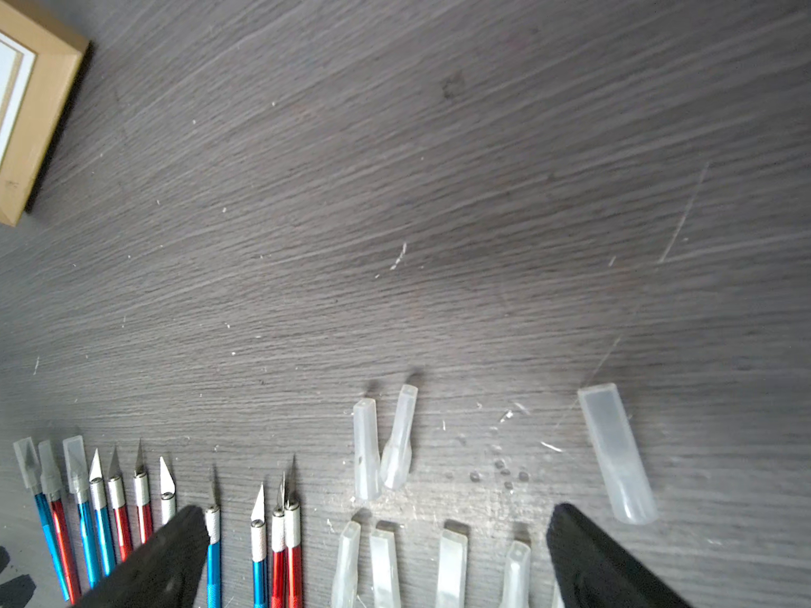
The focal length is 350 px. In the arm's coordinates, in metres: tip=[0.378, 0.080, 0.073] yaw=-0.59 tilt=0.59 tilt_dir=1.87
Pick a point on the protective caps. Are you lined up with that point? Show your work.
Protective caps: pixel (449, 570)
Where the gripper would land: (453, 434)
Offset right in the picture ≈ 0.000 m
Offset up in the picture ≈ -0.058 m
Picture right, in the arm's axes = (cos(yaw), sin(yaw)) = (cos(-0.59), sin(-0.59)) = (0.831, -0.556)
Picture up, in the arm's axes = (-sin(yaw), cos(yaw)) = (0.556, 0.831)
Move = offset right * picture right + offset up * picture up = 0.000 * (0.831, -0.556) + (-0.058) * (0.556, 0.831) = (-0.032, -0.048) m
Target = tip + move = (0.378, 0.080) + (-0.032, -0.048) = (0.346, 0.032) m
Length of the move = sqrt((-0.032)^2 + (-0.048)^2) = 0.058 m
Lined up (within 0.02 m)? 0.058 >= 0.02, so no
